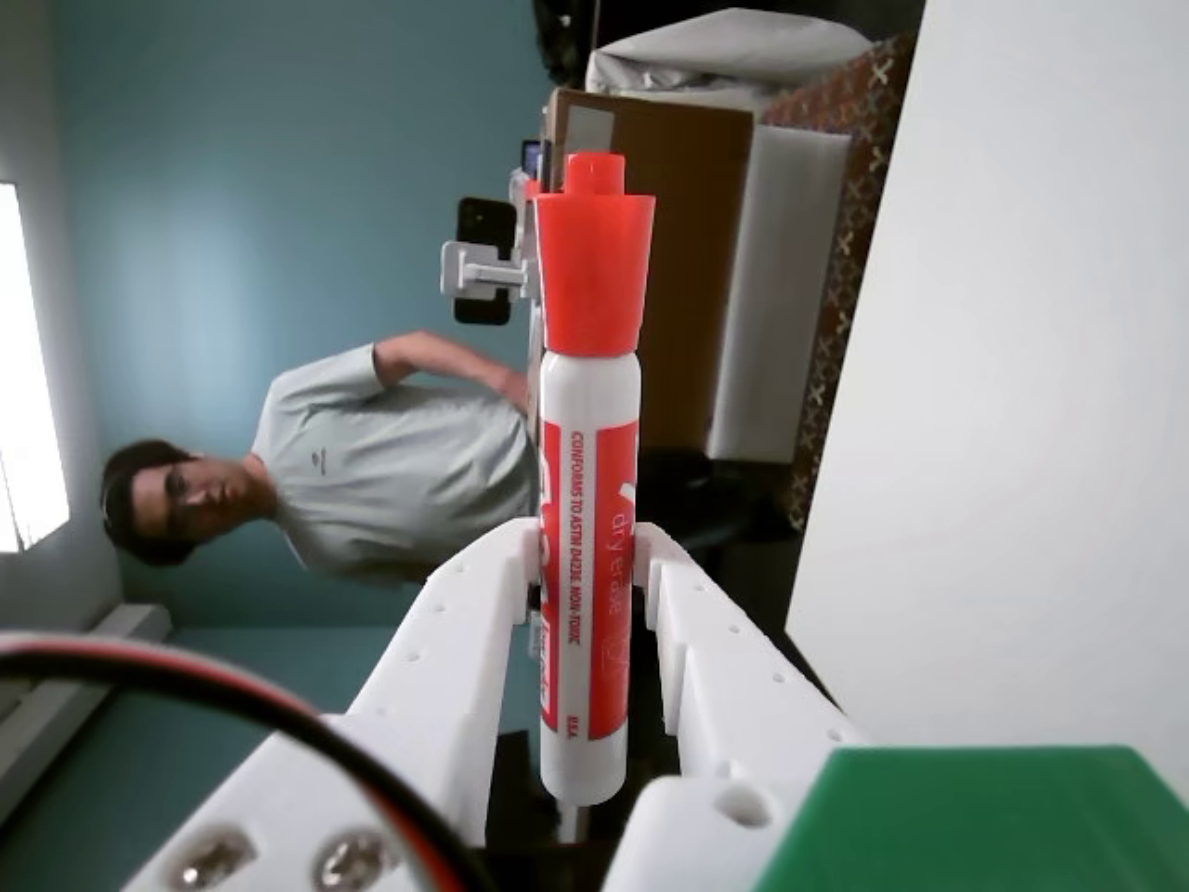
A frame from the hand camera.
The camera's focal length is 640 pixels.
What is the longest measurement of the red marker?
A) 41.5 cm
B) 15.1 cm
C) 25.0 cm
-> B)
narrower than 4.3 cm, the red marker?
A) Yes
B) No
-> A)
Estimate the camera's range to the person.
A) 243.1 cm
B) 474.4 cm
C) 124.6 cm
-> C)
